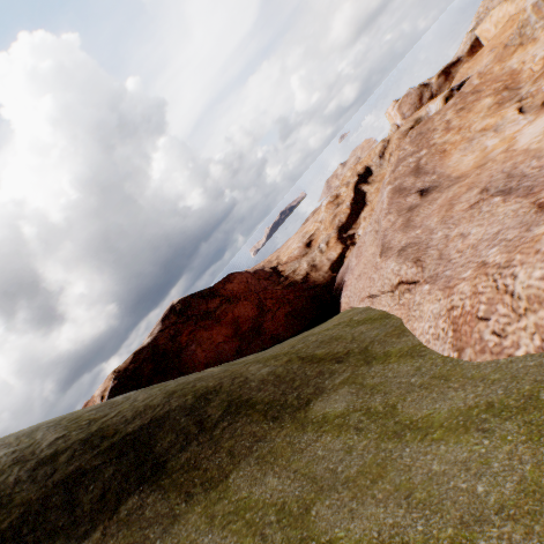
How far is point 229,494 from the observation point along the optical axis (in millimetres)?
8312

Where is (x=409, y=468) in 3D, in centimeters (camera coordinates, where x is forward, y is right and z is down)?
(637, 242, 349)

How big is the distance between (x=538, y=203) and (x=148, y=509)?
12758mm

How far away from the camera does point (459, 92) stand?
104 feet

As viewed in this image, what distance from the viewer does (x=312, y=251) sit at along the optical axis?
138ft

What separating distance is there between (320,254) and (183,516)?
105ft

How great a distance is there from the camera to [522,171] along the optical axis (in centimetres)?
1290

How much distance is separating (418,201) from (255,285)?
1582 centimetres

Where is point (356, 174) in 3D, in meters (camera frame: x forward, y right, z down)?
(48.51, 10.48, -11.91)

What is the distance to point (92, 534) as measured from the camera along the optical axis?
8.63 m

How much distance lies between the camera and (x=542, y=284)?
7820mm

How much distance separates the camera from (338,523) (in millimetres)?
5955

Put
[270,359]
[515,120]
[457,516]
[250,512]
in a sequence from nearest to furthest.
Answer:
[457,516] < [250,512] < [270,359] < [515,120]

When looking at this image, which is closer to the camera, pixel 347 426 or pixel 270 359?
pixel 347 426

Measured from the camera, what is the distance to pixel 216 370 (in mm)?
17344

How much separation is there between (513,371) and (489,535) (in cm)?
385

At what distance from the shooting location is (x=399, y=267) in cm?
1494

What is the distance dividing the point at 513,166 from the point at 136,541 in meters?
16.4

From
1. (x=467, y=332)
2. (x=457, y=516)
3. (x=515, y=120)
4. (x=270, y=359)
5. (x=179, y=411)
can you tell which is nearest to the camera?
(x=457, y=516)

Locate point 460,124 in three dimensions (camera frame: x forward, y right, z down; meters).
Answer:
(26.03, 12.31, -9.54)

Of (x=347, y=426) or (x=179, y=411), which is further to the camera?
(x=179, y=411)

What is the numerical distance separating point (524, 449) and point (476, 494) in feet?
3.23

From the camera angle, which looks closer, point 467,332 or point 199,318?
point 467,332
